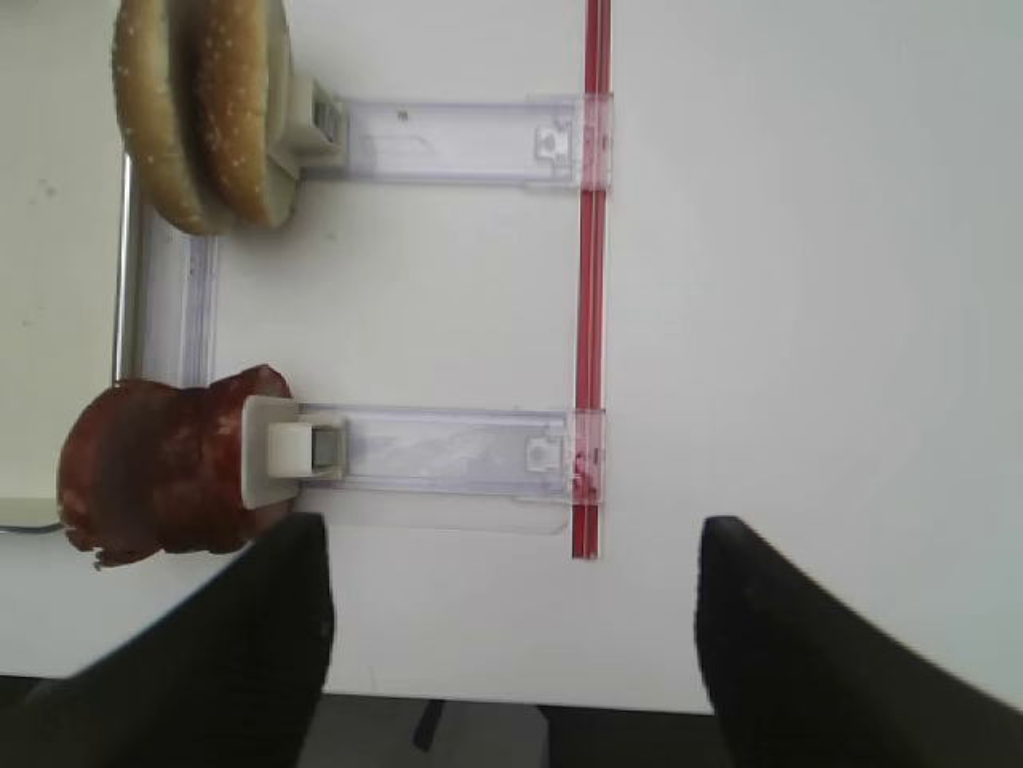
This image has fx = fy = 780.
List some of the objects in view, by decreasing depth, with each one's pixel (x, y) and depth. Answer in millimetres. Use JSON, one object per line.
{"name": "clear plastic rail", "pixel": [545, 141], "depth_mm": 327}
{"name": "red strip", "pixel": [589, 394], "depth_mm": 320}
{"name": "clear plastic rail", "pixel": [555, 456], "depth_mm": 318}
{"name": "metal rod", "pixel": [123, 362], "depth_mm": 314}
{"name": "sesame burger bun", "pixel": [245, 50], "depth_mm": 249}
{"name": "sesame burger bun", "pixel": [154, 64], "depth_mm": 241}

